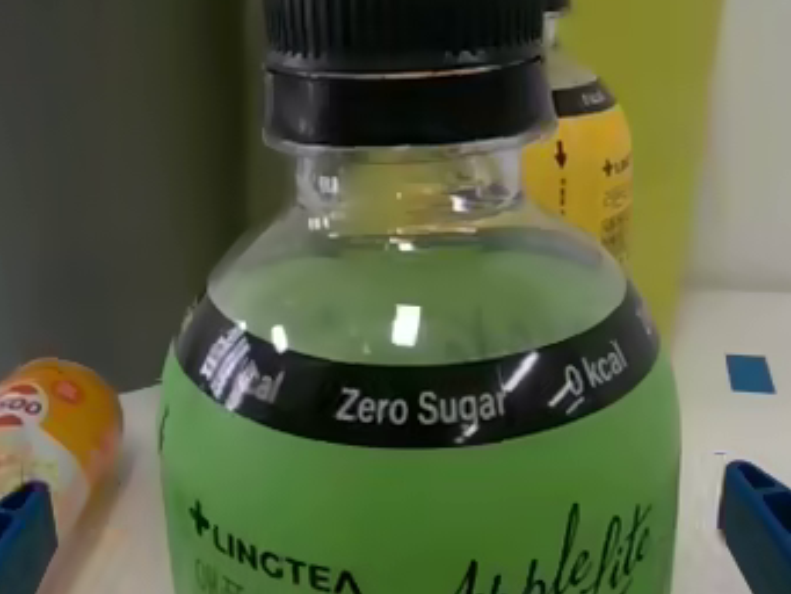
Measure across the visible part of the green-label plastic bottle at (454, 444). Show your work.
Actual size ~ 5.6 cm
Edges: (158, 444), (678, 444)
Size in pixels = 678 - 158 = 520 px
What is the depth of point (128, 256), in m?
0.412
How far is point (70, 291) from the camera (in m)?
0.410
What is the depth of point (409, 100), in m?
0.086
